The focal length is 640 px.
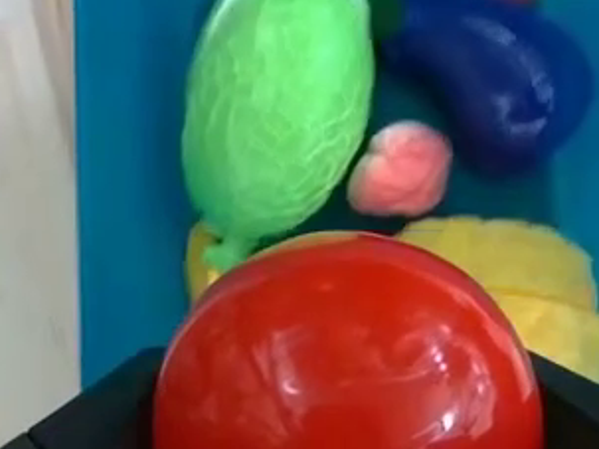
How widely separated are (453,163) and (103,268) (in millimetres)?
98

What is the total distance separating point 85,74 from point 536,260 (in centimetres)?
10.8

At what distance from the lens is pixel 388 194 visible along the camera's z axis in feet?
0.530

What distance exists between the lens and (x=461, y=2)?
166mm

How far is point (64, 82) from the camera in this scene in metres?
0.207

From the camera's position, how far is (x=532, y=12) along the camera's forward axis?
16.6 cm

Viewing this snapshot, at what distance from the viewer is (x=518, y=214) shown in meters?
0.181

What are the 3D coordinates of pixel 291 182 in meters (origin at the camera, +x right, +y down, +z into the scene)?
(-0.002, -0.009, 0.150)

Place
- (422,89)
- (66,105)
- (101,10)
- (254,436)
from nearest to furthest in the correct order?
1. (254,436)
2. (101,10)
3. (422,89)
4. (66,105)

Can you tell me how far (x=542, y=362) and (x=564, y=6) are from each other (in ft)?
0.393

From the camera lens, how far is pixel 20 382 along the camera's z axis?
0.645 feet

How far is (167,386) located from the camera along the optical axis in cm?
8.5

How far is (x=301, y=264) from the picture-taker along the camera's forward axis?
0.281ft

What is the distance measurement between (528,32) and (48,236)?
0.491 feet

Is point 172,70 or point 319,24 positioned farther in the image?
point 172,70

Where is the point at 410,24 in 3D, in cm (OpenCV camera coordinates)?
(2.8, -5.1, 16.8)

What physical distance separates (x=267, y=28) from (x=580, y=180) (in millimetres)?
96

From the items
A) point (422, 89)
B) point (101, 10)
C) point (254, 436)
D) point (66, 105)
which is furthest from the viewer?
point (66, 105)

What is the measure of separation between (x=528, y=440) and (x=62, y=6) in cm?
19.3

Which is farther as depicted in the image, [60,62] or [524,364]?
[60,62]

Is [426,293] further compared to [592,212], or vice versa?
[592,212]

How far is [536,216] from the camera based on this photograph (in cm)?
18.1

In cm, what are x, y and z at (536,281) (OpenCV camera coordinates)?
(5.3, 1.3, 14.5)
